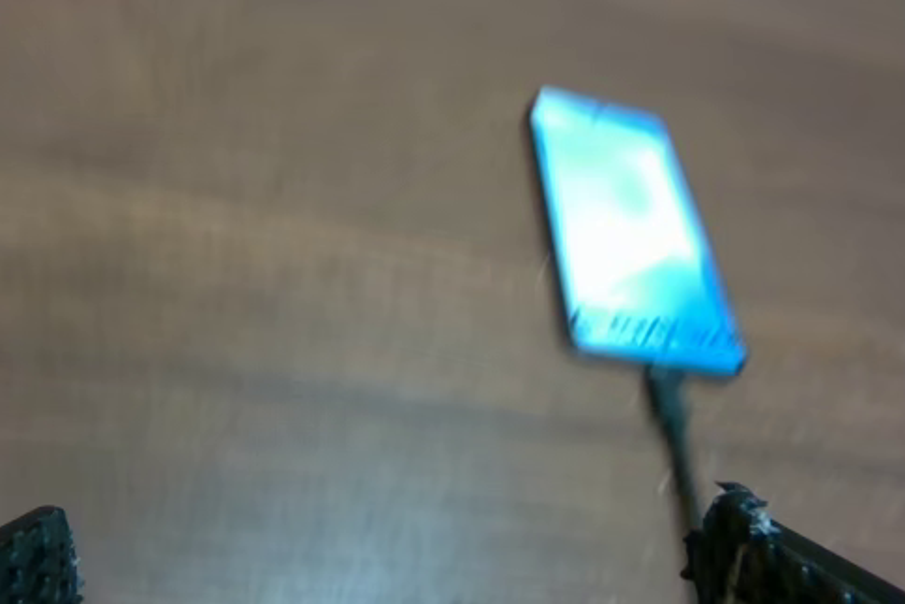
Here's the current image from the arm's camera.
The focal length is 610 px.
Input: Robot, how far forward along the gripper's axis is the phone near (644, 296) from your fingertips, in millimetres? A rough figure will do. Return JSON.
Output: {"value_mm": 152}
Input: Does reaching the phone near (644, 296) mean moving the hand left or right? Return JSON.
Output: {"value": "right"}
